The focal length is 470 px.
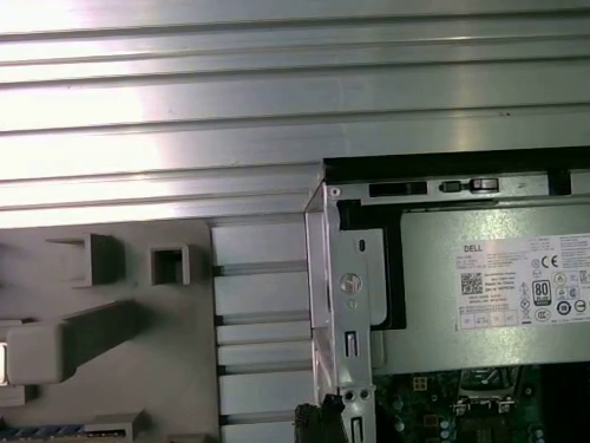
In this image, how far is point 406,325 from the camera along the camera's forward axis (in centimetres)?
22.0

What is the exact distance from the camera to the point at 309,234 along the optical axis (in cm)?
37.4

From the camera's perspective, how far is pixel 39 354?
226mm

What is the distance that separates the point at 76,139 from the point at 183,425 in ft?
0.811

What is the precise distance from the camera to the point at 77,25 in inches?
15.37

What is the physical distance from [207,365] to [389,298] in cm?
20.9

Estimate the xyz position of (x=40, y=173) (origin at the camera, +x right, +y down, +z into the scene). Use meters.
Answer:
(-0.208, -0.040, 0.380)

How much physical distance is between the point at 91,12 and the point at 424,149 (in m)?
0.299

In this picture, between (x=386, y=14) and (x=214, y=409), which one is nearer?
(x=214, y=409)

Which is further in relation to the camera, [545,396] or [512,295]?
[545,396]

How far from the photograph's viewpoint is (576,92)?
1.309ft

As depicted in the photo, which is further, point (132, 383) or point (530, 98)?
point (530, 98)

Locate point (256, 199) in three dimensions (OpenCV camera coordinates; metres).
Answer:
(-0.031, -0.018, 0.384)

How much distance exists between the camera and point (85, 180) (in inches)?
15.08

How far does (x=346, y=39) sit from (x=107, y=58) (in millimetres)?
199

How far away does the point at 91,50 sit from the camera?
1.277 feet

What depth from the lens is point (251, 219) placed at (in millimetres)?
383

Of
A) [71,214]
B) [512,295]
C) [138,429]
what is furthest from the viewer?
[71,214]

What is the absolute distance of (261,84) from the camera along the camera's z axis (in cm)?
39.1

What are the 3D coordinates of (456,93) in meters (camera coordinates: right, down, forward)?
(0.135, -0.106, 0.396)

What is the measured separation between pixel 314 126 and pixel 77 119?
0.640 ft

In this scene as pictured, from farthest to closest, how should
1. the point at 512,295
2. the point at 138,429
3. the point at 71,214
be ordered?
1. the point at 71,214
2. the point at 138,429
3. the point at 512,295

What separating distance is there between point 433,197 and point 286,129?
19.7 cm
